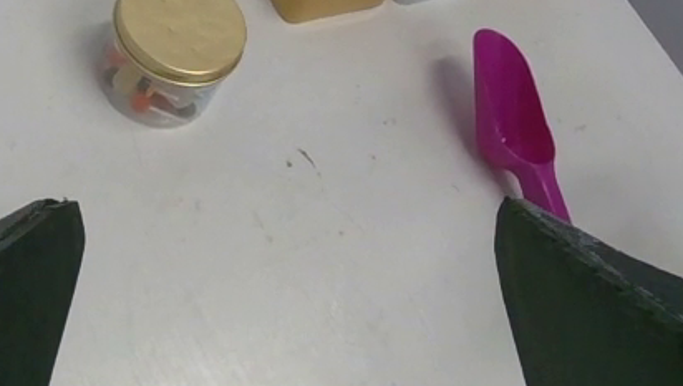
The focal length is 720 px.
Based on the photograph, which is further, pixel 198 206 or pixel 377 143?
pixel 377 143

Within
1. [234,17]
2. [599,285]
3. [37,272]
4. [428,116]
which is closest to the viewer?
[599,285]

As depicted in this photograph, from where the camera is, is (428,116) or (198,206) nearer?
(198,206)

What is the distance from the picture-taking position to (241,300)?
0.455m

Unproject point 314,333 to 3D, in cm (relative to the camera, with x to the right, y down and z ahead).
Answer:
(-1.8, 8.9, 46.9)

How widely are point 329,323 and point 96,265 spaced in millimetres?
152

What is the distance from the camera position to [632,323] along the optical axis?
9.3 centimetres

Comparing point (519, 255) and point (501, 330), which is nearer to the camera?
point (519, 255)

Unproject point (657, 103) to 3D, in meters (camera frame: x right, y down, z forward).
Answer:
(0.321, -0.092, 0.749)

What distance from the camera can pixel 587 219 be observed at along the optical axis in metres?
0.630

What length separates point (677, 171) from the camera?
71.6cm

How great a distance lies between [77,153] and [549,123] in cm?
41.7

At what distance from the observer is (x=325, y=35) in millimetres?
579

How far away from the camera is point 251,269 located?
46.6 centimetres

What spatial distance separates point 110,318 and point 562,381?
1.121 ft

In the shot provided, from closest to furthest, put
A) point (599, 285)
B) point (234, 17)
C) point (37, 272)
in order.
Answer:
point (599, 285) < point (37, 272) < point (234, 17)

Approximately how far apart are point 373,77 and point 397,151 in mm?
68

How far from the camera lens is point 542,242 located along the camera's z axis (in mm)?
124

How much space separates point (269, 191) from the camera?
19.51 inches

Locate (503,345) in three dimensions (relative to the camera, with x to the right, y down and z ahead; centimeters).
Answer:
(11.4, 10.7, 53.4)

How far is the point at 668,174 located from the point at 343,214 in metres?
0.365

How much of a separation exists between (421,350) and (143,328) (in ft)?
0.620

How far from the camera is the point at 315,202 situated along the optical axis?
0.510 metres
